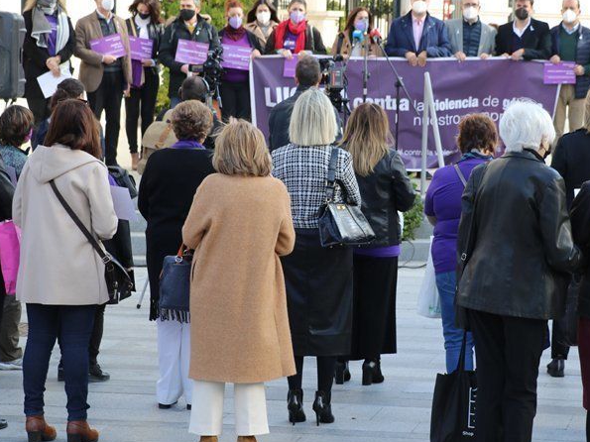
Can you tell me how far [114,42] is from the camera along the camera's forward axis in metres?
15.3

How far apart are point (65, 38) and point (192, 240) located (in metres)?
8.51

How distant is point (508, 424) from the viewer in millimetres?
6307

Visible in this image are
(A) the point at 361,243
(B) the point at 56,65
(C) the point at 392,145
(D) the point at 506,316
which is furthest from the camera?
(B) the point at 56,65

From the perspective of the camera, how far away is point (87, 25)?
1527 centimetres

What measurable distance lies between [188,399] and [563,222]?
9.96ft

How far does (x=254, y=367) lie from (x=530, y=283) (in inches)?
63.2

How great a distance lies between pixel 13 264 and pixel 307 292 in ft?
5.37

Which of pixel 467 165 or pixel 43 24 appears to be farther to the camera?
pixel 43 24

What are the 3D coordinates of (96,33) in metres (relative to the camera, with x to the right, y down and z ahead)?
(-2.22, -2.10, 15.33)

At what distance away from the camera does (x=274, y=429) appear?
7.81 m

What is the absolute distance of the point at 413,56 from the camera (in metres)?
15.8

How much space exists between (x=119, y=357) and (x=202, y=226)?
3.18 metres

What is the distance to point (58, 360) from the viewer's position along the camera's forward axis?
9.77m

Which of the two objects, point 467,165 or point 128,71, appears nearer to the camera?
point 467,165

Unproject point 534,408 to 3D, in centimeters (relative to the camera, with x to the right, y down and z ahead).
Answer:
(112, 87, 631)

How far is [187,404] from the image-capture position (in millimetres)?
8311

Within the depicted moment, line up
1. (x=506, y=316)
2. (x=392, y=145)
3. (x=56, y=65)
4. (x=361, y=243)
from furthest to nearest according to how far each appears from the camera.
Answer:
(x=56, y=65), (x=392, y=145), (x=361, y=243), (x=506, y=316)

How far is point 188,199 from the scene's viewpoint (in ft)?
26.5

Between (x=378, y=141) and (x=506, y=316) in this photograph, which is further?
(x=378, y=141)

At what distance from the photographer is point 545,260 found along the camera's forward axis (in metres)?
6.19

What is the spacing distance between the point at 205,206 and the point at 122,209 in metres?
1.05

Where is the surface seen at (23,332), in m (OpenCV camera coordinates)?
(-2.05, 0.84, 10.39)
